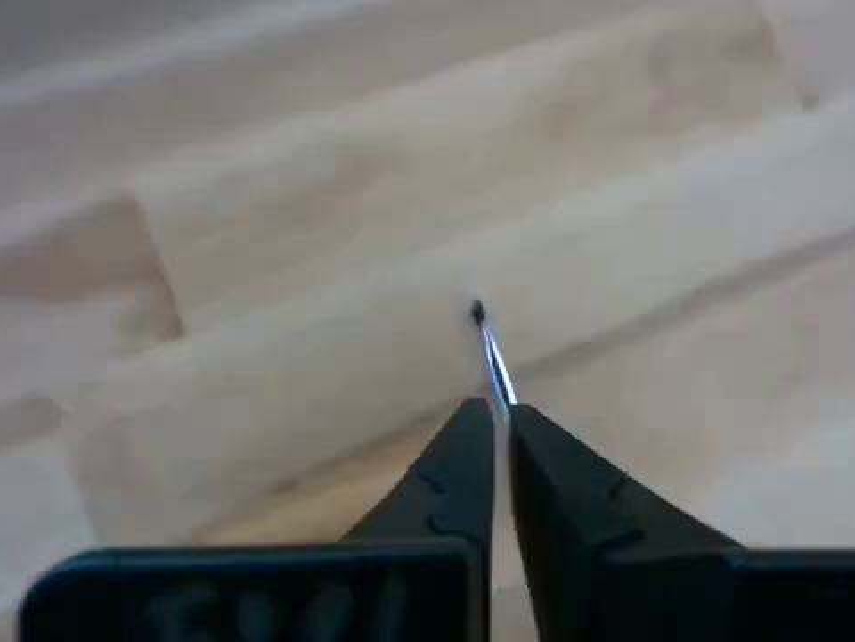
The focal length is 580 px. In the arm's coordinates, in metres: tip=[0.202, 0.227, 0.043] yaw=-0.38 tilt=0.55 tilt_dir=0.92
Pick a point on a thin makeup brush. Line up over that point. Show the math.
Thin makeup brush: at (490, 357)
Where the gripper would land: (470, 428)
Error right in the image ≈ 0.005 m
Error up in the image ≈ 0.018 m
Image right, in the arm's axes = (cos(yaw), sin(yaw)) = (cos(-0.38), sin(-0.38)) = (0.929, -0.371)
Image up, in the arm's axes = (-sin(yaw), cos(yaw)) = (0.371, 0.929)
Move = error right × image right + error up × image up = 0.005 × (0.929, -0.371) + 0.018 × (0.371, 0.929) = (0.011, 0.015) m
Target = tip + move = (0.202, 0.227) + (0.011, 0.015) = (0.213, 0.242) m
Length of the move = √(0.011² + 0.015²) = 0.019 m
Lined up before moving (within 0.02 m)? 0.019 < 0.02, so yes
